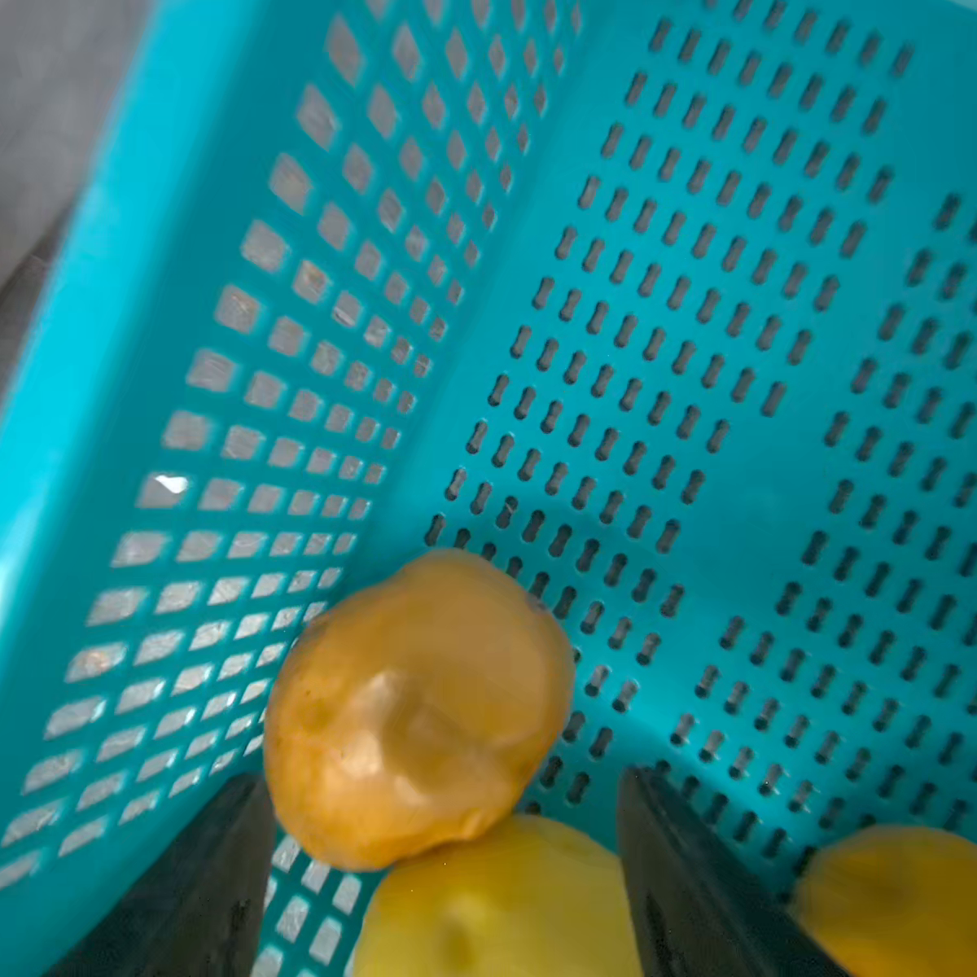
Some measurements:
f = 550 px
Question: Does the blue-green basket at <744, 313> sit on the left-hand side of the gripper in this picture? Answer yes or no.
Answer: No.

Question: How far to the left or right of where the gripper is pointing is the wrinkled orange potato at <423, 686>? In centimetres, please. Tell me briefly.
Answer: 0.6 centimeters left.

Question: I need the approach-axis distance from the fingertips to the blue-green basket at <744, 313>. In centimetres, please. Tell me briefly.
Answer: 10.0 centimeters.

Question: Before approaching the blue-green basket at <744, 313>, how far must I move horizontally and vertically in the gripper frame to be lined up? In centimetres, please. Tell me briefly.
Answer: Shift 8.5 centimeters right and 5.9 centimeters up.

